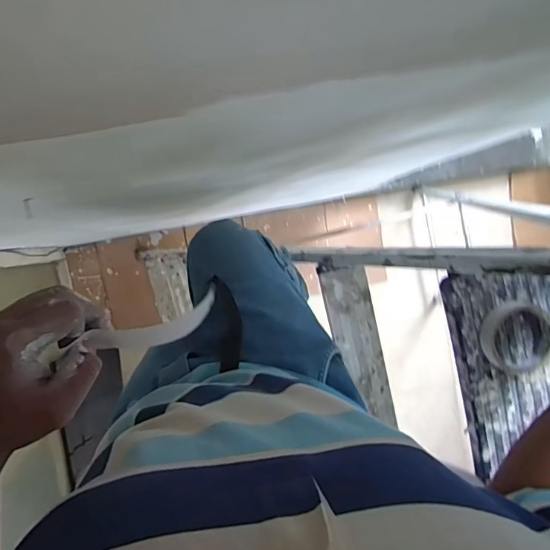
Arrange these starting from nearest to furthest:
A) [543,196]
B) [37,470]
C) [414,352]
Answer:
[37,470] < [414,352] < [543,196]

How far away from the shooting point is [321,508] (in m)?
0.245

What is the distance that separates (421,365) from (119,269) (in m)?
1.483

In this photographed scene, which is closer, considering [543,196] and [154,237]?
[154,237]

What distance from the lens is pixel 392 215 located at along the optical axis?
227.6 cm

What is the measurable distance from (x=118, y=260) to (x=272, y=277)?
149.4cm

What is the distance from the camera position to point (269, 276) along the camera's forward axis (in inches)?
27.30

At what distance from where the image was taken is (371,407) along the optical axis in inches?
32.26

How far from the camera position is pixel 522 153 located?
7.151 ft

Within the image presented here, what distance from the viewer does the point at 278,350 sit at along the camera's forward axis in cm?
61.0

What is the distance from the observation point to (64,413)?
0.296m

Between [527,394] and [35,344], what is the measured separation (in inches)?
23.33

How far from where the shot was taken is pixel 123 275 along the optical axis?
2.033 metres

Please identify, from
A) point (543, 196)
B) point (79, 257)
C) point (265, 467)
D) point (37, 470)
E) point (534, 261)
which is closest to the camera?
point (265, 467)

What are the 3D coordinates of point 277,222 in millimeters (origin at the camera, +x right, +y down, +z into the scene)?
(10, -246, 2115)

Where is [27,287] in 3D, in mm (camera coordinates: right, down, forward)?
(-1050, 54, 1914)

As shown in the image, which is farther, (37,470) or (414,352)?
(414,352)

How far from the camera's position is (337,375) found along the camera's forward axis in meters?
0.597

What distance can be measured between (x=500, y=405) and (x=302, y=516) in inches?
18.41

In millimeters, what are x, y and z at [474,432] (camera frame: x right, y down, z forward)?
(270, 213, 615)

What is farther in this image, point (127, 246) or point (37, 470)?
point (127, 246)

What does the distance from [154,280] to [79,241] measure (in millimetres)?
318

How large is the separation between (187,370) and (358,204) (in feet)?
5.576
